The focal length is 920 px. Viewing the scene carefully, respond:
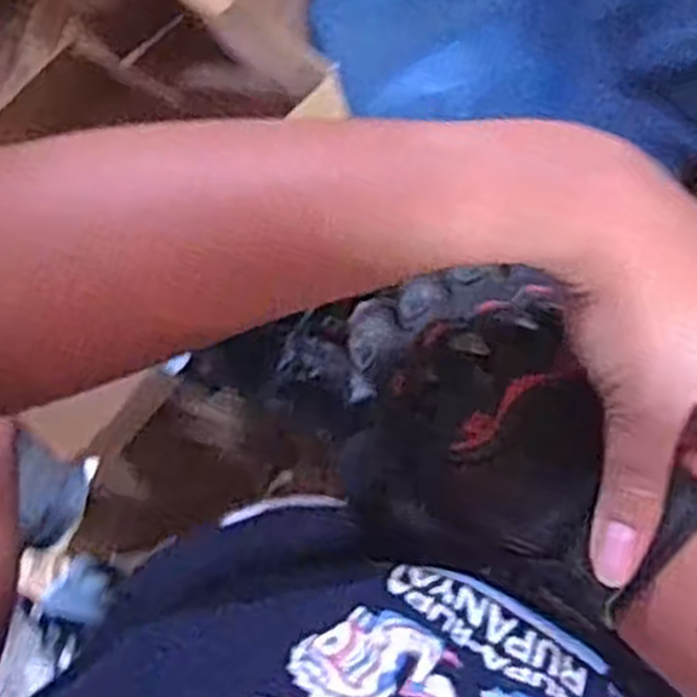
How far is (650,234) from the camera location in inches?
11.65

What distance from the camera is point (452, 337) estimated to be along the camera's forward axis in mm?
378

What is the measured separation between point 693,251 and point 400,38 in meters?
0.478

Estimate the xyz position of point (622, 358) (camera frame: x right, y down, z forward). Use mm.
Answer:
(94, 3, 309)

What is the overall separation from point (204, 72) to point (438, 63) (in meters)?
0.229

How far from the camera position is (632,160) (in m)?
0.300

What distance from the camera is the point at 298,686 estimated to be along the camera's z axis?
0.986 ft

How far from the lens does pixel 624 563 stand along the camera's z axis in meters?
0.326

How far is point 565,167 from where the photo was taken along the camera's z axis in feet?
0.971

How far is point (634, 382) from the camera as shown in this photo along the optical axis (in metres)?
0.311

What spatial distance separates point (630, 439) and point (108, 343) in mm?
185

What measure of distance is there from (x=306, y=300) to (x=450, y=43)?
47.6 cm

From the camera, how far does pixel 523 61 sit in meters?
0.737

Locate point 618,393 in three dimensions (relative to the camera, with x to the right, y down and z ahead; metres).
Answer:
(0.095, 0.015, 0.315)

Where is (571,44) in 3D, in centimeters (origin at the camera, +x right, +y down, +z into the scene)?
(18.8, -25.7, 73.4)

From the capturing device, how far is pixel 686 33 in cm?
72.0
